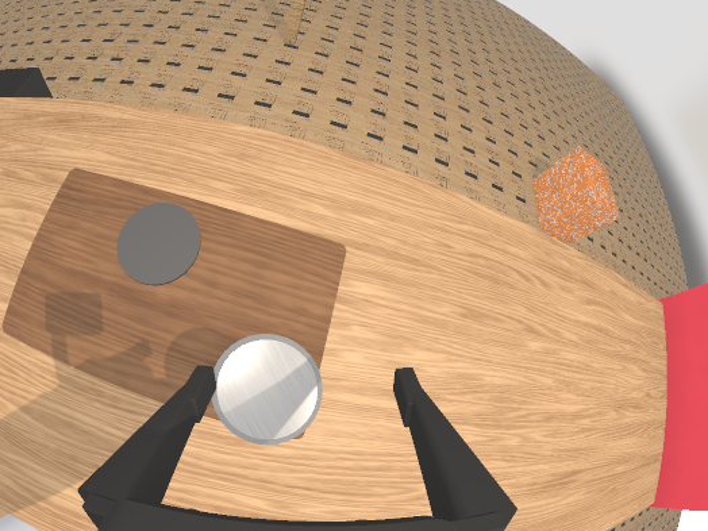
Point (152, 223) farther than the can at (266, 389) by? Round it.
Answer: Behind the can at (266, 389), at a greater camera distance, sits point (152, 223), by 12 centimetres.
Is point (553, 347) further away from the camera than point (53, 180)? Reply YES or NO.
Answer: YES
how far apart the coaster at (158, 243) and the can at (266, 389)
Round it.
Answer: From the coaster at (158, 243) to the can at (266, 389) it is 21 centimetres.
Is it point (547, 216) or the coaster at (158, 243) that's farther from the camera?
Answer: Of point (547, 216) and the coaster at (158, 243), the one with the larger depth is point (547, 216).
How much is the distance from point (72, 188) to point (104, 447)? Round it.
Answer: The distance from point (72, 188) to point (104, 447) is 28 centimetres.
